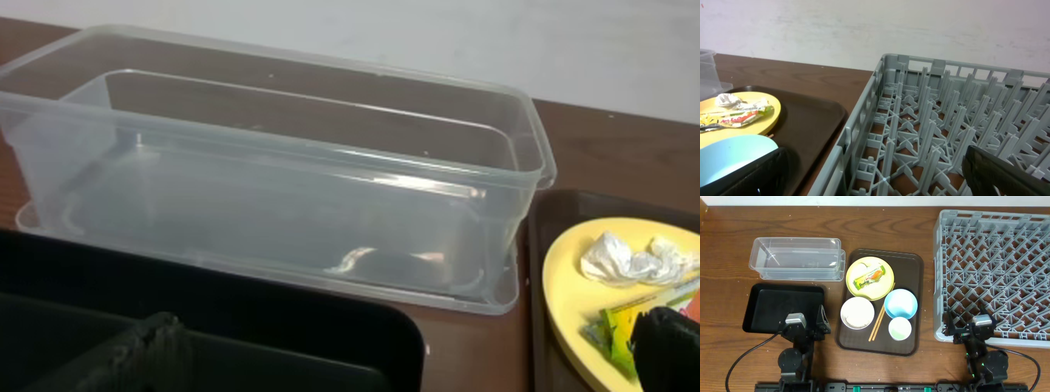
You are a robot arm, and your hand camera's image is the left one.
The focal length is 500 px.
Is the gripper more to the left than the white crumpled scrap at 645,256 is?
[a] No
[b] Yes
[b]
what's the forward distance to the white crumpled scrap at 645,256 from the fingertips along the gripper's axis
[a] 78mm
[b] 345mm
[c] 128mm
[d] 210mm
[d]
